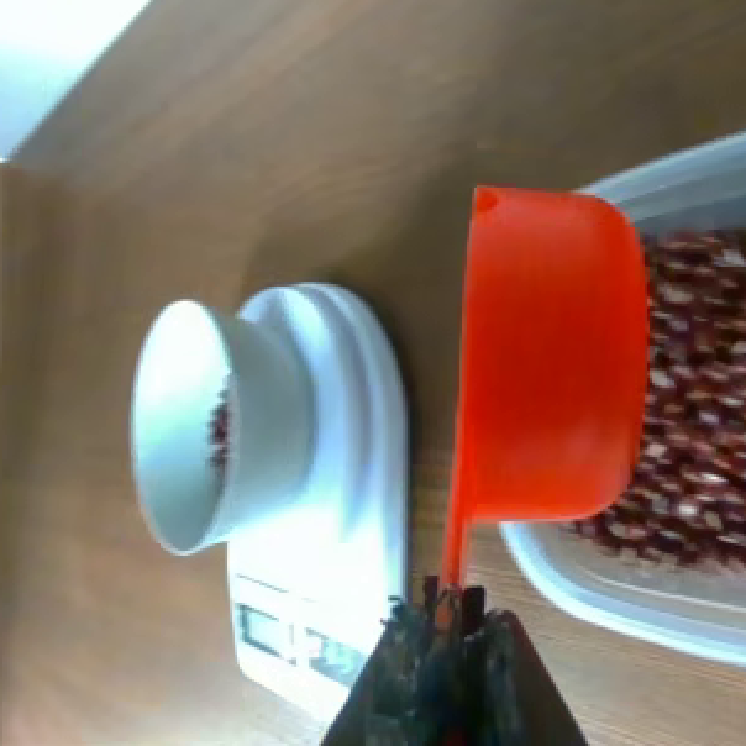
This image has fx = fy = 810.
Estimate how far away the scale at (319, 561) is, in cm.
41.6
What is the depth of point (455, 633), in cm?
8.4
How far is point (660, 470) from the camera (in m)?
0.217
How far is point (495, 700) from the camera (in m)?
0.070
